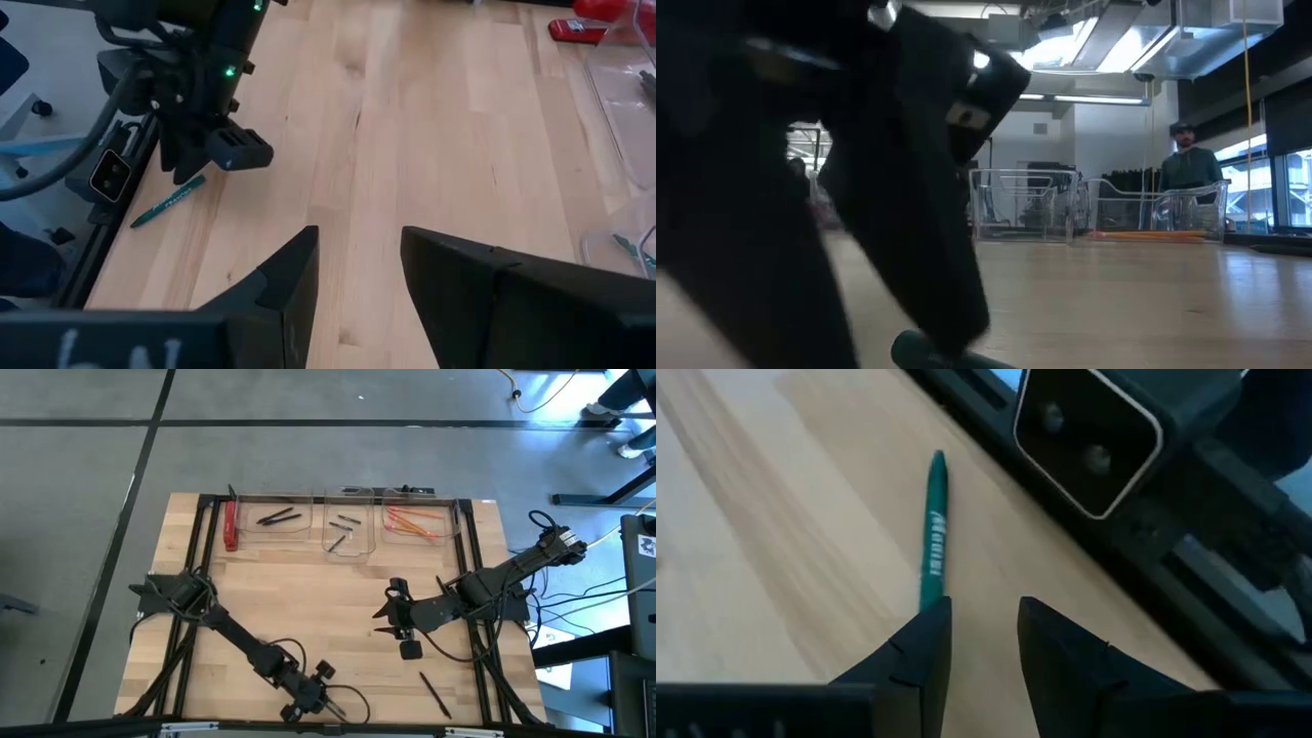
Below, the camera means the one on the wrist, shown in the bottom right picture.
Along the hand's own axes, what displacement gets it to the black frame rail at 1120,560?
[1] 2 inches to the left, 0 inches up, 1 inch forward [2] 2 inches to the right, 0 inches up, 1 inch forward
[2]
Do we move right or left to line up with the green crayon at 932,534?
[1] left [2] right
[1]
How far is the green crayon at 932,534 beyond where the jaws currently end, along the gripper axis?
1 inch.
